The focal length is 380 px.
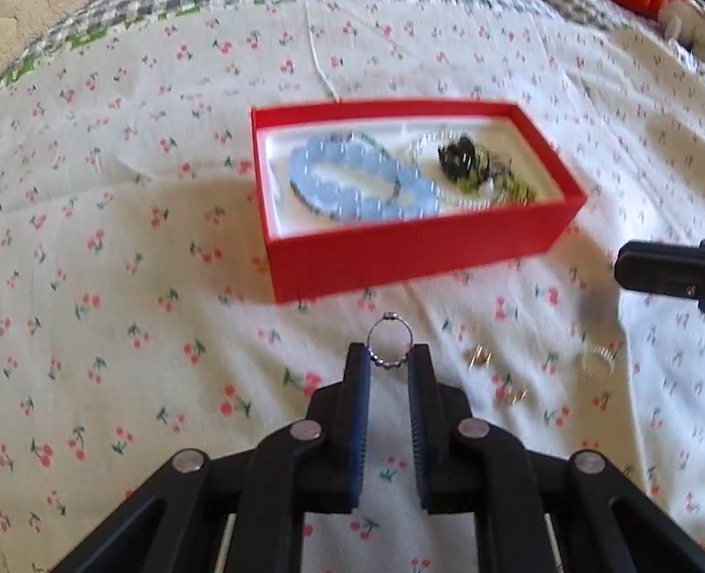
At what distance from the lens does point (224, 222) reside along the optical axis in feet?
0.71

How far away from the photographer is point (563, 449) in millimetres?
172

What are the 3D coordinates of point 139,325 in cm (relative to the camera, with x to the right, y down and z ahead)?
(-11.0, 2.1, 17.6)

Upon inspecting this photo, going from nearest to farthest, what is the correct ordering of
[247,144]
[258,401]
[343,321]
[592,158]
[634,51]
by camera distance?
[258,401] → [343,321] → [247,144] → [592,158] → [634,51]

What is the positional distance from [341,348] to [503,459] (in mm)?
127

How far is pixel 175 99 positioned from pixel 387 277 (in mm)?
215

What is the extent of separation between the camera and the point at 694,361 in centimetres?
19.3

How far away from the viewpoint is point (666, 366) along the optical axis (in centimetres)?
19.3

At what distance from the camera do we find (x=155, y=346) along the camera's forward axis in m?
0.17

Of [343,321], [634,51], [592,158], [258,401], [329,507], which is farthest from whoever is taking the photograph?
[634,51]

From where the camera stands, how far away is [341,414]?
3.47 inches

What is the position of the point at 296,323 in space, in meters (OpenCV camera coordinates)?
(-0.029, 0.019, 0.194)

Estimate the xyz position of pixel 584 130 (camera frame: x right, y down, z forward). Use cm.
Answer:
(22.6, -15.2, 30.4)

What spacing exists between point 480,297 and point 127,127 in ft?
0.87

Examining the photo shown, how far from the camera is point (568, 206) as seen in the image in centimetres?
18.7

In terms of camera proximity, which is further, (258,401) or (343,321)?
(343,321)

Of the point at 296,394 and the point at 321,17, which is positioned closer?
the point at 296,394

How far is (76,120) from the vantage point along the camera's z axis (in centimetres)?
23.6

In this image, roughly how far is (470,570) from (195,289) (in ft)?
0.64

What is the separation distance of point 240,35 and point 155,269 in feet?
0.78

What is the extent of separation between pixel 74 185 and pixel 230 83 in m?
0.15

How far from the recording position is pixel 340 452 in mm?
78
